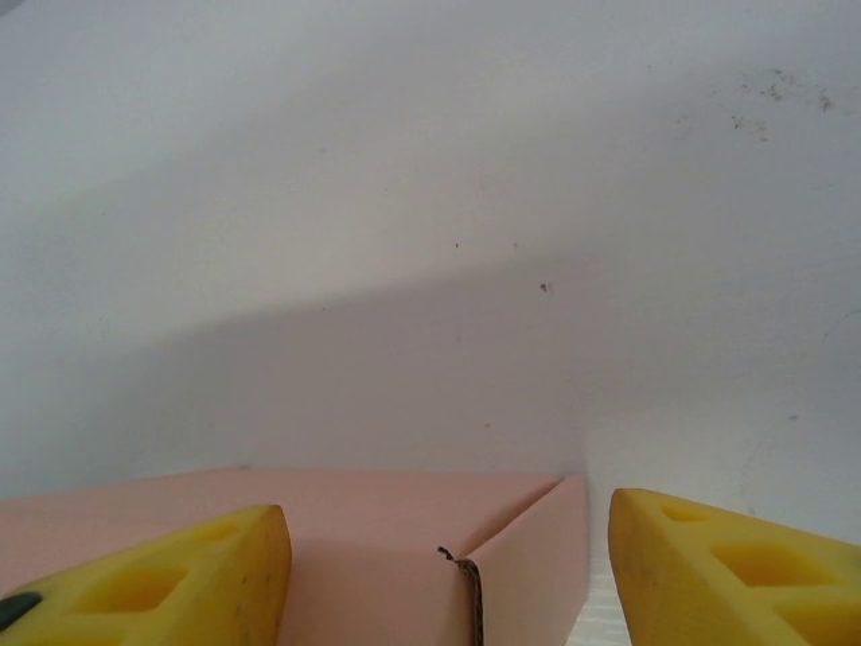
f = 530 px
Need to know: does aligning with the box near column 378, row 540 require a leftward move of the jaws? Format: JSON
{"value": true}
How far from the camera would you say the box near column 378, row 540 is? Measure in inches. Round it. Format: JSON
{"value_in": 4}
